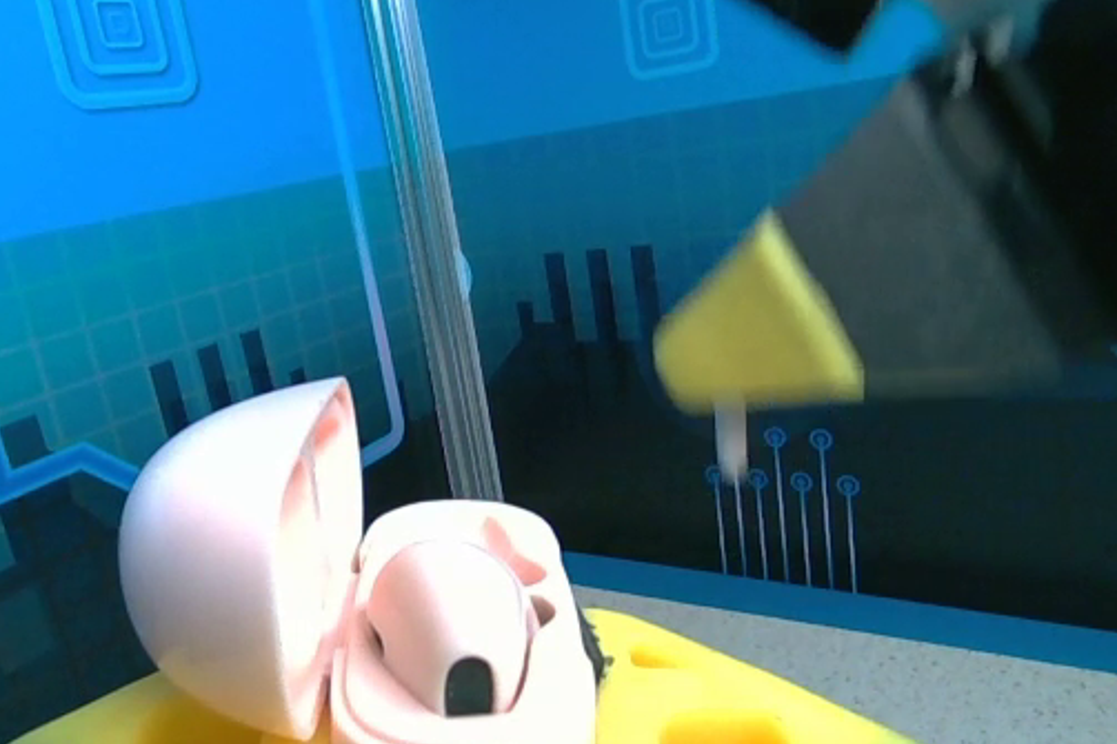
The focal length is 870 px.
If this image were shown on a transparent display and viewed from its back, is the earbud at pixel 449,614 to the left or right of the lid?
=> left
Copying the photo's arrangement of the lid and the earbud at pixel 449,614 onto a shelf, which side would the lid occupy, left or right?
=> left
